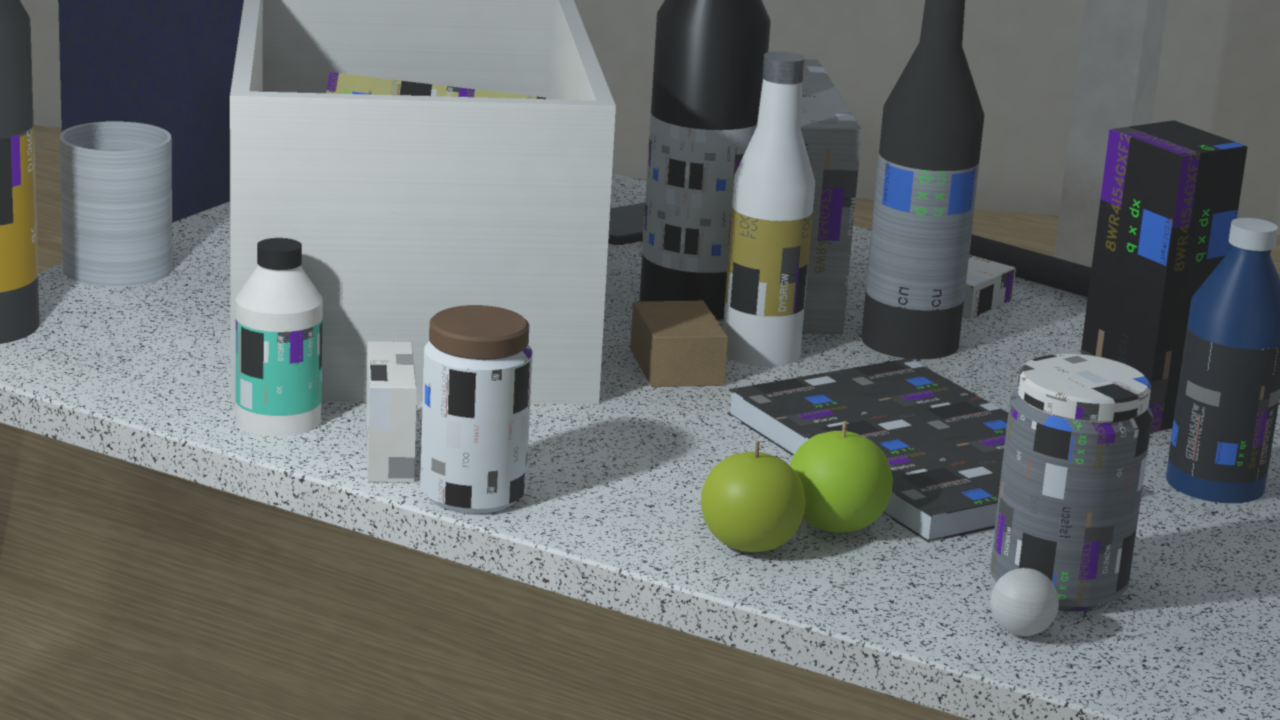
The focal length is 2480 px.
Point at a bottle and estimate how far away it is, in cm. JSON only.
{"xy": [1230, 374], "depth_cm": 164.2}
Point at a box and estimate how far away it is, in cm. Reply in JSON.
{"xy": [390, 412], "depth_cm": 160.8}
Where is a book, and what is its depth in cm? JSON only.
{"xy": [913, 432], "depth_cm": 170.9}
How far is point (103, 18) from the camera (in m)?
3.262
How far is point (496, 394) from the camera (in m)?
1.556
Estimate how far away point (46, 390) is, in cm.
174.0
